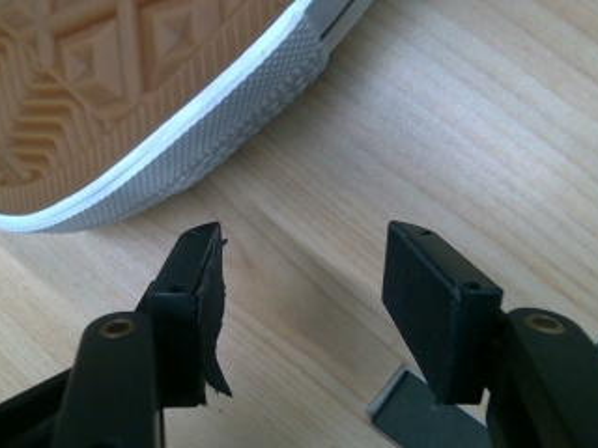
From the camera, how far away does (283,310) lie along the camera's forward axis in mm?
133

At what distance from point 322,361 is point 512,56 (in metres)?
0.119

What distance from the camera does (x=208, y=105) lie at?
0.077 m

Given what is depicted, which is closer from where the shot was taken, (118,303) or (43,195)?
(43,195)

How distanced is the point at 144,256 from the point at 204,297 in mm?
68

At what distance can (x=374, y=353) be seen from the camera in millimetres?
133

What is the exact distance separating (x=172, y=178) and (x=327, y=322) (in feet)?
0.232

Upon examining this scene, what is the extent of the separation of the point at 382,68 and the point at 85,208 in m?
0.103

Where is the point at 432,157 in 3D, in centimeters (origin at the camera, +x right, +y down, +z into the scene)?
(4.4, -2.2, 13.7)

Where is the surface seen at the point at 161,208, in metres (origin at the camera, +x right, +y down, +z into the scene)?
(-0.046, -0.005, 0.134)

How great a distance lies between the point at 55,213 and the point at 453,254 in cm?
8.9

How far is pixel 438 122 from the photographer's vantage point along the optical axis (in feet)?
0.452

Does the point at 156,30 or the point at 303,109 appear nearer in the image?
the point at 156,30

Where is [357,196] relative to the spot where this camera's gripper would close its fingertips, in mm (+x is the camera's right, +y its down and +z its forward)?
(18, -15, 23)

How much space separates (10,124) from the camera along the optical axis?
94 mm

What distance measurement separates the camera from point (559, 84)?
0.140m

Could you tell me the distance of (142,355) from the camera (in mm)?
59

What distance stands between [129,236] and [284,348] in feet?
0.208

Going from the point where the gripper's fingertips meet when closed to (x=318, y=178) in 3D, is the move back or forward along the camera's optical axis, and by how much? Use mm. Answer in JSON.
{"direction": "forward", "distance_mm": 23}

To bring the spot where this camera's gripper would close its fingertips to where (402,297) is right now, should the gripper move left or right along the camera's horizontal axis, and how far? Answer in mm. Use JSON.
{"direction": "right", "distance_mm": 22}

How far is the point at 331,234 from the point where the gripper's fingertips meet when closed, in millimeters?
24

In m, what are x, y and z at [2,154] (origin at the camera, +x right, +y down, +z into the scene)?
(-0.074, -0.017, 0.096)

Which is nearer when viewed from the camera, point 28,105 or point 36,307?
point 28,105

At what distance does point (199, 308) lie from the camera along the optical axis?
2.76 inches

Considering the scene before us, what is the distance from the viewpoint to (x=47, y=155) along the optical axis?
9.0 centimetres
